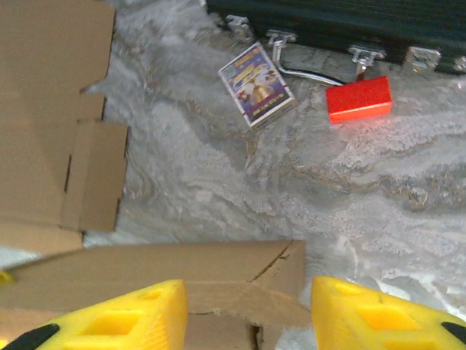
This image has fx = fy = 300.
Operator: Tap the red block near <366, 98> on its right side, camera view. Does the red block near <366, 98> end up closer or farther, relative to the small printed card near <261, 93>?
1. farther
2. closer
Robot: 2
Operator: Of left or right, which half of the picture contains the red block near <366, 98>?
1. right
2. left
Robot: 1
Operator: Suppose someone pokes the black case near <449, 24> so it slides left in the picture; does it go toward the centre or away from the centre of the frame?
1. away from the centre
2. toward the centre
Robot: 2
